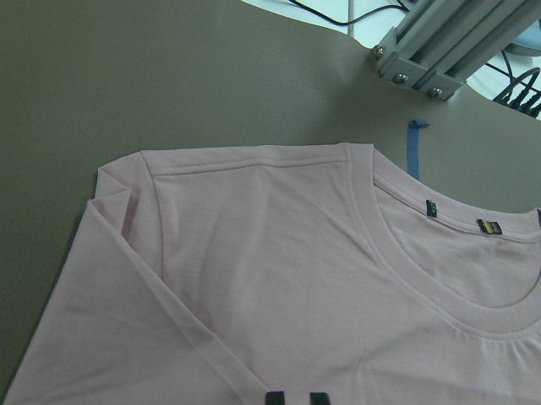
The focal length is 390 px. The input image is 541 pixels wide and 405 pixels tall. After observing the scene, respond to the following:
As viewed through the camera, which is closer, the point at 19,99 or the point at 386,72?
the point at 19,99

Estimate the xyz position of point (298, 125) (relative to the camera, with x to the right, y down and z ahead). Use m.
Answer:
(0.019, -0.053, 0.261)

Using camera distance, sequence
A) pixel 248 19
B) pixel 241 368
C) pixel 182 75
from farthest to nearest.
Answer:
pixel 248 19 → pixel 182 75 → pixel 241 368

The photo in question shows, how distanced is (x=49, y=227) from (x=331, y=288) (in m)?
0.148

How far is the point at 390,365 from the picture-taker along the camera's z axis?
0.711 feet

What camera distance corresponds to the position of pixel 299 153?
252 mm

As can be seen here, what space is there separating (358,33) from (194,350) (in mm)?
439

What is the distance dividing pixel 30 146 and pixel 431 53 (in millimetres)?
258

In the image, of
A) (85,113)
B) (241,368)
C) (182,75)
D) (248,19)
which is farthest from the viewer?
(248,19)

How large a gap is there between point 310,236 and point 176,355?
3.85 inches

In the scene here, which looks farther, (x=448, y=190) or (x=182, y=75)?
(x=448, y=190)

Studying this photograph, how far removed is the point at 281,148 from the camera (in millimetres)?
248

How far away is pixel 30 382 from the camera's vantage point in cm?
15.9

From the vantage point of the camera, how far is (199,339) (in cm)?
18.7

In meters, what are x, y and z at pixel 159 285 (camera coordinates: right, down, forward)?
(-0.054, 0.039, 0.191)

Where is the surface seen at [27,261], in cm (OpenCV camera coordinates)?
(-10.9, 2.5, 17.5)

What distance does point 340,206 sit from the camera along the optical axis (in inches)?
9.71

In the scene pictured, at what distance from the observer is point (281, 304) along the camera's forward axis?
0.209m

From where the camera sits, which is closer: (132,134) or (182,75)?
(132,134)

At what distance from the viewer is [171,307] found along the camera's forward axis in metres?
0.189

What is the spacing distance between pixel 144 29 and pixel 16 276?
0.535 feet

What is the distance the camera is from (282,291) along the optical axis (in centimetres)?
21.2

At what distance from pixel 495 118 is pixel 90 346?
350mm
